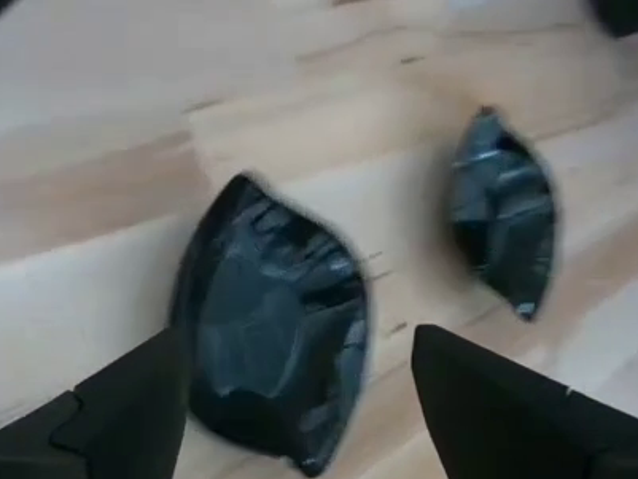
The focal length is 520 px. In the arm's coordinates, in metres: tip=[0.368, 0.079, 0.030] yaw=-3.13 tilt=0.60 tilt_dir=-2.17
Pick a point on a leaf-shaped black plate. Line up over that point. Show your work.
Leaf-shaped black plate: pixel (276, 330)
Spot straight below the gripper: (212, 346)
Offset right in the picture ≈ 0.025 m
Offset up in the picture ≈ 0.006 m
Picture right, in the arm's axes = (cos(yaw), sin(yaw)) = (cos(-3.13), sin(-3.13)) = (-1.000, -0.012)
Picture up, in the arm's axes = (-sin(yaw), cos(yaw)) = (0.012, -1.000)
Move = offset right × picture right + offset up × picture up = 0.025 × (-1.000, -0.012) + 0.006 × (0.012, -1.000) = (-0.025, -0.006) m
Goal = tip + move = (0.368, 0.079) + (-0.025, -0.006) = (0.343, 0.073) m
Distance to move = √((-0.025)² + (-0.006)²) = 0.026 m
Already lined up (within 0.02 m)? 0.026 ≥ 0.02, so no
